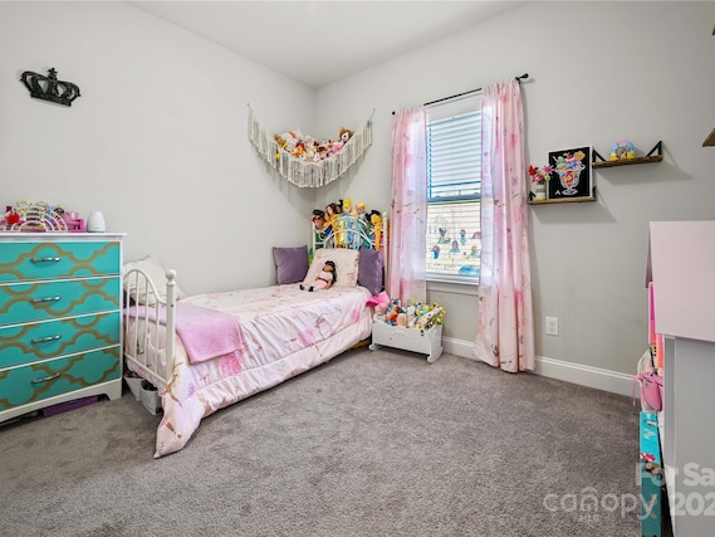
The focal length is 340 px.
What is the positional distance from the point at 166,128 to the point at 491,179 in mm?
2598

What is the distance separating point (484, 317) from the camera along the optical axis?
265 cm

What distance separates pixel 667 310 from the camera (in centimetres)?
83

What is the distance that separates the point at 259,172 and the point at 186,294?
1.37 metres

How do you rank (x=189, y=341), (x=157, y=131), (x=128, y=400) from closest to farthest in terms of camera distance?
(x=189, y=341) → (x=128, y=400) → (x=157, y=131)

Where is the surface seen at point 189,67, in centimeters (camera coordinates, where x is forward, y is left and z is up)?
(284, 140, 168)

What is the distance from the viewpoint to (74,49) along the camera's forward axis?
2.28 metres

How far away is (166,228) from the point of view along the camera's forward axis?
2.75 metres

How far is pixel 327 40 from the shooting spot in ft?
9.78

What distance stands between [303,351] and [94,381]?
125 cm

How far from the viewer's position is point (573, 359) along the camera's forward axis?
2.34 metres

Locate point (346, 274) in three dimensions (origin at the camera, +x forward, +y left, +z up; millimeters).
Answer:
(3278, 106, -61)

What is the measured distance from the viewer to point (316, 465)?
4.88 ft

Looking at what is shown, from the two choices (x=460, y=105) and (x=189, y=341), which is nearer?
(x=189, y=341)

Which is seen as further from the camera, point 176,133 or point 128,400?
point 176,133

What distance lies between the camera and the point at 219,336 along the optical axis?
1.90 meters

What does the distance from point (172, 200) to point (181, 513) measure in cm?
229

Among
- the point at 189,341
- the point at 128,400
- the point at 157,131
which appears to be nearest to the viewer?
the point at 189,341

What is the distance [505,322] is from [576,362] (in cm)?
52

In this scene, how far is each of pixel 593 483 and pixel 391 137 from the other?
9.66ft

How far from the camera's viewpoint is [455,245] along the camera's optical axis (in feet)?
9.69

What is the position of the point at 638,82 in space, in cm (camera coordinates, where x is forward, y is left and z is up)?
(205, -174, 115)
